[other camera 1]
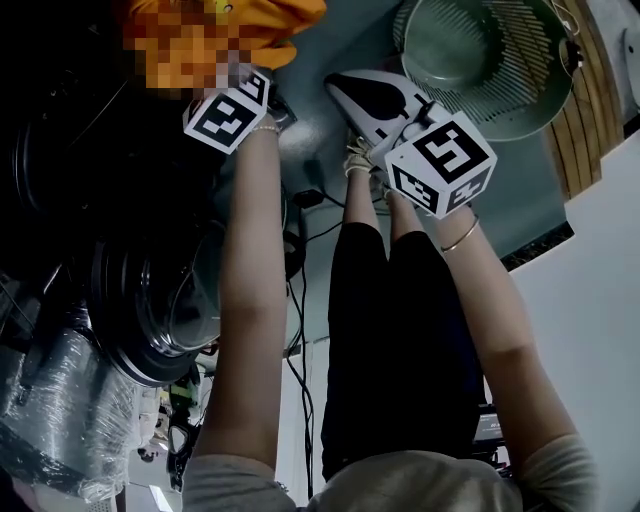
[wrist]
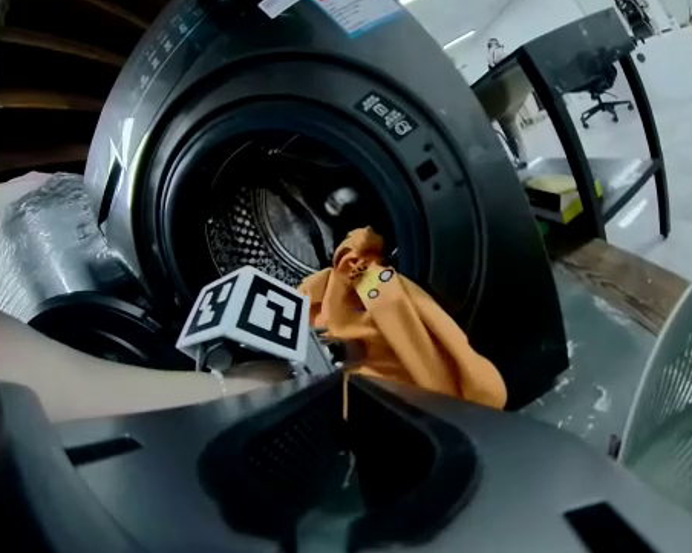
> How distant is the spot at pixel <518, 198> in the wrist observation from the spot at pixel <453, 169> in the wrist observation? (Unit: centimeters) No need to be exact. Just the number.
8
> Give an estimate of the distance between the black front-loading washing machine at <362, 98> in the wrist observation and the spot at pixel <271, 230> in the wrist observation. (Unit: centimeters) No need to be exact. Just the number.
62
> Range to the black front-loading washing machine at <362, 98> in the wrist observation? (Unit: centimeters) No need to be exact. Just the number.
18
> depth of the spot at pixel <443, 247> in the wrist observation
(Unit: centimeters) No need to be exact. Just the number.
24
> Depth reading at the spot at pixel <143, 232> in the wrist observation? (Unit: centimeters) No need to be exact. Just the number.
28
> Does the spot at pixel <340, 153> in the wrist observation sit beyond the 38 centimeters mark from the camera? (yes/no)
no
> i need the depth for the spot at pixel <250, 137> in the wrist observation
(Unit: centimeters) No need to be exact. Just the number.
22
